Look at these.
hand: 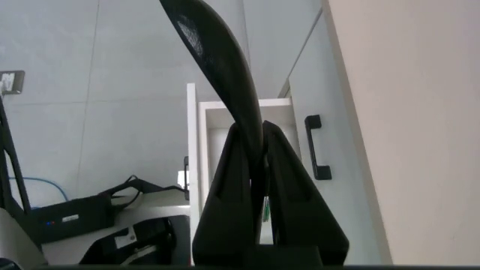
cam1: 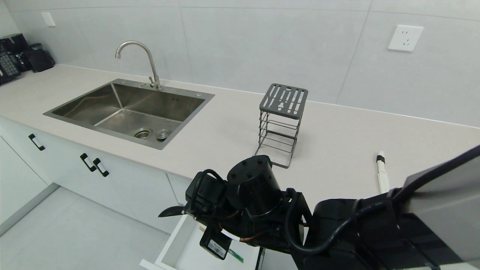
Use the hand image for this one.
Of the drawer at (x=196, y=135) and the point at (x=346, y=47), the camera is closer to the point at (x=346, y=47).
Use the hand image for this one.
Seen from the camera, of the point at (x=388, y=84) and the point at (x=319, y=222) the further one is the point at (x=388, y=84).
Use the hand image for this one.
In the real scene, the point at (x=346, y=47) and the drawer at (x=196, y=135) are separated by 0.327 m, point to point.
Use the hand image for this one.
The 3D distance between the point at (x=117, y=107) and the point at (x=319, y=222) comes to 1.131 m.
